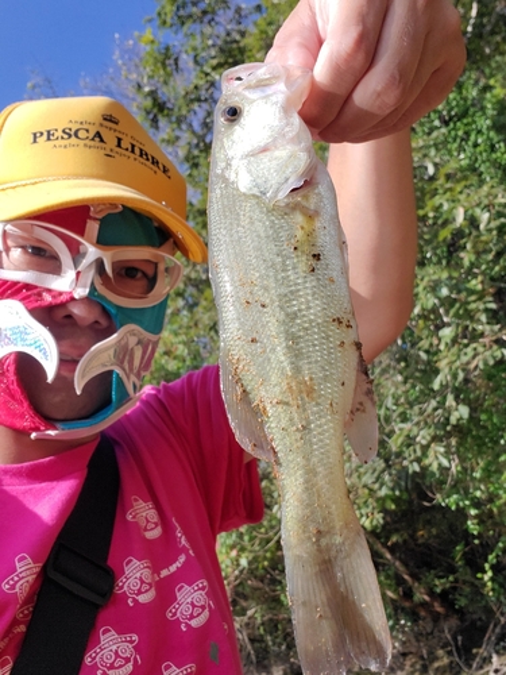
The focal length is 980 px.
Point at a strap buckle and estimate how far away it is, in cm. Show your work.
Pixel: (80, 574)
Endpoints: (50, 554), (111, 594)
Apparent size = √((111 − 50)² + (594 − 554)²) = 73 px
Actual size ≈ 5.5 cm
Distance from the camera = focal length × actual size ÷ apparent size = 980 × 5.5 ÷ 73 = 73.8 cm
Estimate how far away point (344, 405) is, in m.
0.63
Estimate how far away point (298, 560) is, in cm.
61.0
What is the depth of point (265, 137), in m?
0.66
